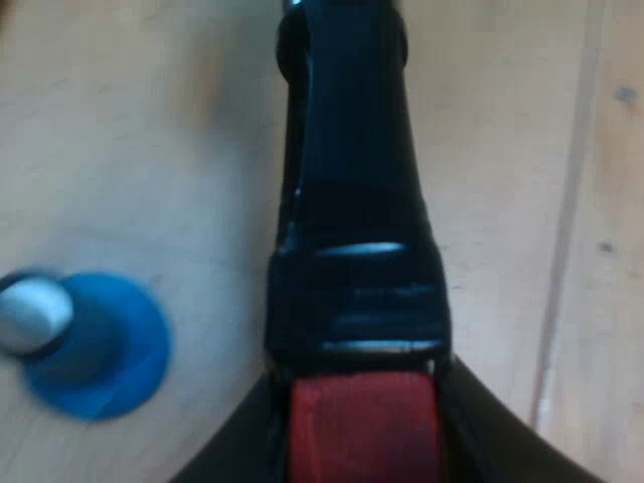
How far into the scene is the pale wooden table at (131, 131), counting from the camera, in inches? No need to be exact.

Approximately 9 inches.

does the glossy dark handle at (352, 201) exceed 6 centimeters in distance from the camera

Yes.

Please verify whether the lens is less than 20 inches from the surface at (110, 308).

Yes.

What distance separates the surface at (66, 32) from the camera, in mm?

247 millimeters or so.

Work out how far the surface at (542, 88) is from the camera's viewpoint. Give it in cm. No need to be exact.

26 centimeters or so.

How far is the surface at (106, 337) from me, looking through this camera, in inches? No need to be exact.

7 inches, roughly.

